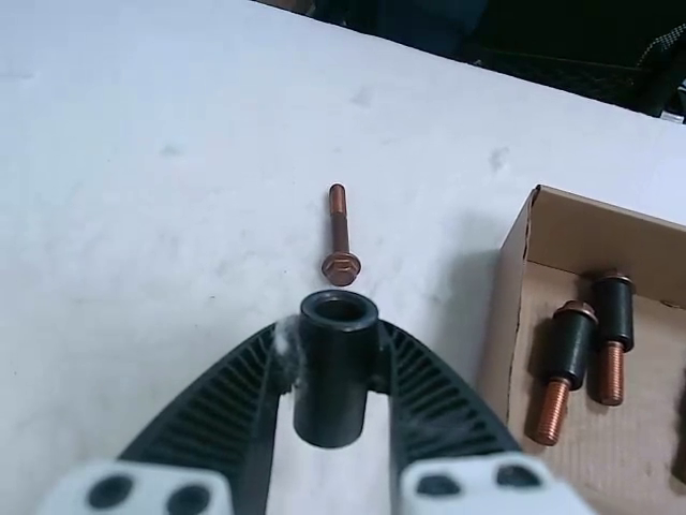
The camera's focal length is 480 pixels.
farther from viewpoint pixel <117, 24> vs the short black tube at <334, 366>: Pixel <117, 24>
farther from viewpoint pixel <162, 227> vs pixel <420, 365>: Pixel <162, 227>
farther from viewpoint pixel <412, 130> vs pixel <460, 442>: Pixel <412, 130>
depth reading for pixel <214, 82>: 38.9 cm
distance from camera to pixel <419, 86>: 42.4 cm
